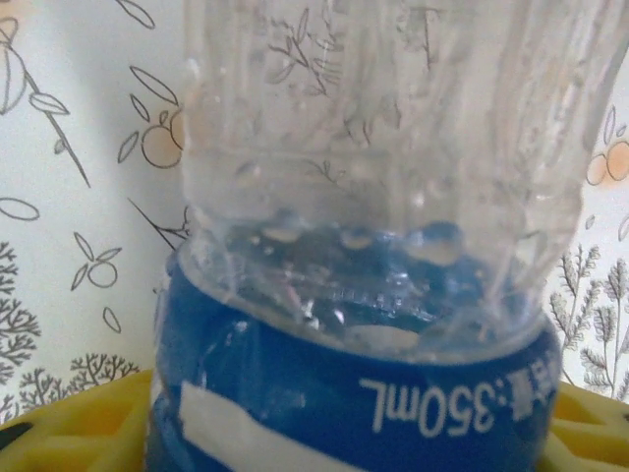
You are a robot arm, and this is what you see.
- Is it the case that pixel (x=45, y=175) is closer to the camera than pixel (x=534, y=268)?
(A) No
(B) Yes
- B
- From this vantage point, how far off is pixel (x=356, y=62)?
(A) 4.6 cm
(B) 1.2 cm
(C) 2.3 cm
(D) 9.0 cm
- D
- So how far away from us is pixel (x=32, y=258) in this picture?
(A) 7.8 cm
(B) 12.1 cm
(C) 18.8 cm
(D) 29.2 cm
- A
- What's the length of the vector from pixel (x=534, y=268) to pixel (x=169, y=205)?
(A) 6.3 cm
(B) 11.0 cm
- B
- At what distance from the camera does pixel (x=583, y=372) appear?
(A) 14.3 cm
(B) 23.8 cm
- A
